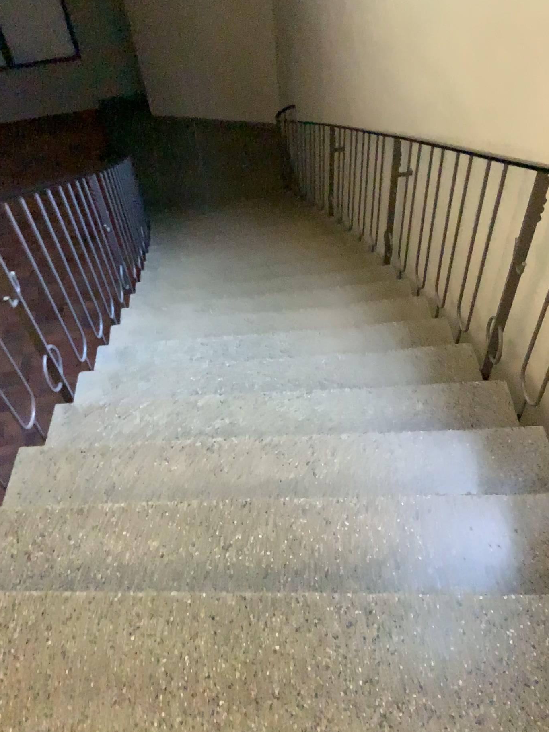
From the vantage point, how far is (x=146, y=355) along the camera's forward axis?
111 inches

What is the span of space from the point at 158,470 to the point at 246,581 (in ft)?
1.85

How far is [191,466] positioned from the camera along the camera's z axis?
1.97 metres

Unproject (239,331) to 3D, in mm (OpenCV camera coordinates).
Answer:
(-166, -168, 3096)

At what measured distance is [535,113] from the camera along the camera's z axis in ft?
7.06

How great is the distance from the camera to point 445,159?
2.95m

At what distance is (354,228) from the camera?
4.83m

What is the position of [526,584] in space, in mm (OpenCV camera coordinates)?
(580, 503, 1489)

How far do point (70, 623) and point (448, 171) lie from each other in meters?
2.41

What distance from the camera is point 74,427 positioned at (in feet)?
7.32

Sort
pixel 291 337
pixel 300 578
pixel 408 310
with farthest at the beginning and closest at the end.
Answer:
pixel 408 310
pixel 291 337
pixel 300 578

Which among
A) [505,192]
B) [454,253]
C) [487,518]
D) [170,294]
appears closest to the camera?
[487,518]

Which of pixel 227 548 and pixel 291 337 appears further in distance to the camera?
pixel 291 337

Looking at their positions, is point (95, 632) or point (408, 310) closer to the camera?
point (95, 632)

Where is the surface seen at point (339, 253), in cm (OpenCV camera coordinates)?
(46, -80, 451)

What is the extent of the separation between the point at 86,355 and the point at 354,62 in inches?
113

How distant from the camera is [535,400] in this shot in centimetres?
208

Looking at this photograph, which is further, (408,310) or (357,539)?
(408,310)

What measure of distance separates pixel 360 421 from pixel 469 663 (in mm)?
1012

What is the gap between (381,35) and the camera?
3668 mm

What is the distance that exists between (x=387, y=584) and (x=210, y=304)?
2.31m

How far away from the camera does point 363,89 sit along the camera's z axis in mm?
4196

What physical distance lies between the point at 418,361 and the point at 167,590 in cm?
151
